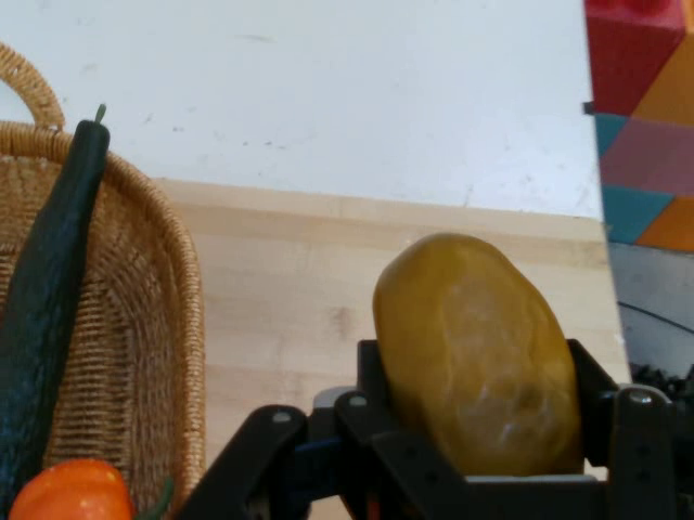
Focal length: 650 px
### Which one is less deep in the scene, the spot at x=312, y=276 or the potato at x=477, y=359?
the potato at x=477, y=359

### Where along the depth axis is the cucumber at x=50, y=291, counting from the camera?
approximately 34.2cm

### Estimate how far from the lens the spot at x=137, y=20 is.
approximately 58.9cm

